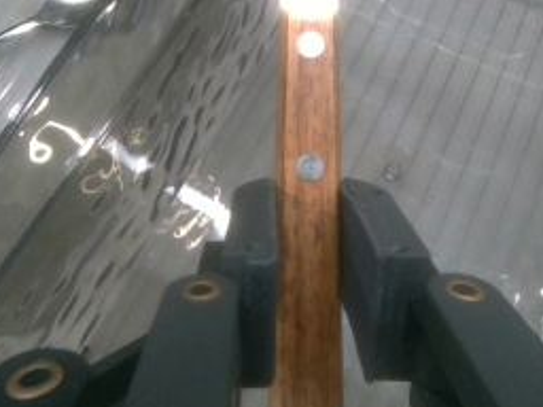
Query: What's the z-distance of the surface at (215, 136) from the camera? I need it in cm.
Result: 19.5 cm
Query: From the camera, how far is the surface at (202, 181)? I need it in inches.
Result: 7.4 in
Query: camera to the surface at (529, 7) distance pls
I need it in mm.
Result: 221 mm
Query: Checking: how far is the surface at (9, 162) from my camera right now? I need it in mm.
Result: 117 mm
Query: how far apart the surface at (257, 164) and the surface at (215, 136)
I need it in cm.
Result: 2.2 cm
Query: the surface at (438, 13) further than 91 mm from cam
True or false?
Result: True
